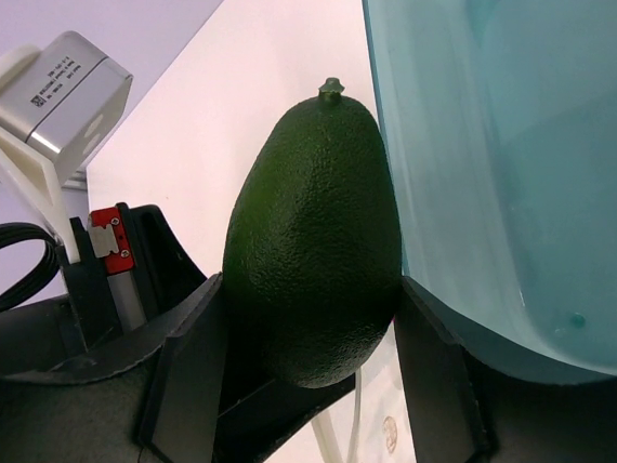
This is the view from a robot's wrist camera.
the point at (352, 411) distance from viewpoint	350 mm
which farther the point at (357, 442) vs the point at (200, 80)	the point at (200, 80)
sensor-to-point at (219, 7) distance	526 mm
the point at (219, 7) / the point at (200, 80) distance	92 mm
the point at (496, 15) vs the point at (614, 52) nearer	the point at (614, 52)
